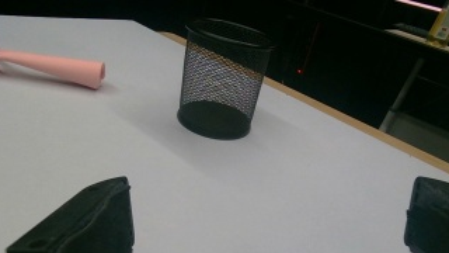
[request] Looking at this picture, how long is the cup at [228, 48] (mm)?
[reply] 125 mm
